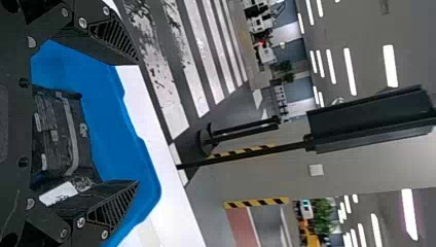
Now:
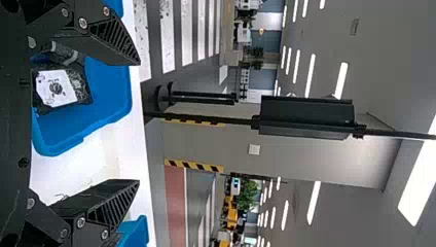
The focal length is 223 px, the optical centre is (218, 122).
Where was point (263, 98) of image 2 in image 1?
[309, 113]
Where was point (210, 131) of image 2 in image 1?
[262, 163]
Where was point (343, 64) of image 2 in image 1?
[386, 47]
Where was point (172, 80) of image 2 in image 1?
[209, 121]
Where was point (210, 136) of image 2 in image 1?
[263, 167]
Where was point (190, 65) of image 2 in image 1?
[223, 101]
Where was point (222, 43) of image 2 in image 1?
[248, 70]
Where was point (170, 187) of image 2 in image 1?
[237, 231]
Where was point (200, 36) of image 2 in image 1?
[224, 71]
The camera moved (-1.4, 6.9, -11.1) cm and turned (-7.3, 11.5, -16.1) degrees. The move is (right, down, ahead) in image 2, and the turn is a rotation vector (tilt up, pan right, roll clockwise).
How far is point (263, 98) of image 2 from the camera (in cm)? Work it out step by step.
Same point in image 1: (309, 113)
Lens distortion: small
Without the rotation = (309, 113) rotated by (7.3, -11.5, 16.1) degrees = (264, 104)
Disparity in y = 104 − 98 = 6 px, too small to triangulate
Depth ≈ 180.9 cm
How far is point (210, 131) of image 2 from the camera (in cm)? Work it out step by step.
Same point in image 1: (262, 163)
Lens distortion: small
Without the rotation = (262, 163) rotated by (7.3, -11.5, 16.1) degrees = (208, 138)
Disparity in y = 138 − 131 = 7 px, too small to triangulate
Depth ≈ 268.8 cm
